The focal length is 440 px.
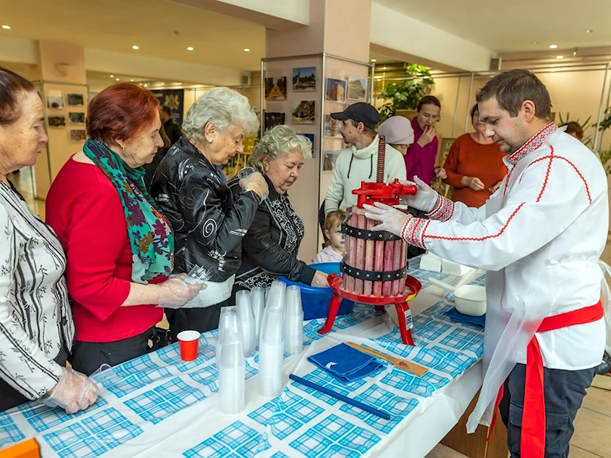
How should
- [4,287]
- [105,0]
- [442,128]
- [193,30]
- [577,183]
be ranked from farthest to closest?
1. [442,128]
2. [193,30]
3. [105,0]
4. [577,183]
5. [4,287]

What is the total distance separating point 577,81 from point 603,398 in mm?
5583

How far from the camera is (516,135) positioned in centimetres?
126

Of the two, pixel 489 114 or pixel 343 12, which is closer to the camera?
pixel 489 114

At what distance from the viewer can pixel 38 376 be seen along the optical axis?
0.93m

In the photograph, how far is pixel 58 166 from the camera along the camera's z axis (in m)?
7.48

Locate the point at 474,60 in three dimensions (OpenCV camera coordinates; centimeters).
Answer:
(258, -258, 670)

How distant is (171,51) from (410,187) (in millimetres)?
7660

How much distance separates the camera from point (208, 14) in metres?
4.93

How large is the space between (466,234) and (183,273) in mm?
889

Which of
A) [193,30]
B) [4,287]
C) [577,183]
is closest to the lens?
[4,287]

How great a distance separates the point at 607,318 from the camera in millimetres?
1470

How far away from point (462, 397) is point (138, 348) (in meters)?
0.98

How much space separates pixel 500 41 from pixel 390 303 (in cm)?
631

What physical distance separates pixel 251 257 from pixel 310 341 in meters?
0.45

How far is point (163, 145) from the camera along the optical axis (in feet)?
4.42

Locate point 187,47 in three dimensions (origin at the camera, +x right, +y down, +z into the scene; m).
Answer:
(-1.99, -3.08, 7.43)

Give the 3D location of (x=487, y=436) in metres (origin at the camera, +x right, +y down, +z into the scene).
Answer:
(0.67, 0.76, 1.60)

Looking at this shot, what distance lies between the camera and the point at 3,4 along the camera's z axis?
475 centimetres

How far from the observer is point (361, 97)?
399 centimetres

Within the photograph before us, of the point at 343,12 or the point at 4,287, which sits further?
the point at 343,12

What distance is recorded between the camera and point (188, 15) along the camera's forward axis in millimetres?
5016

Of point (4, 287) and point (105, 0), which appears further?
point (105, 0)
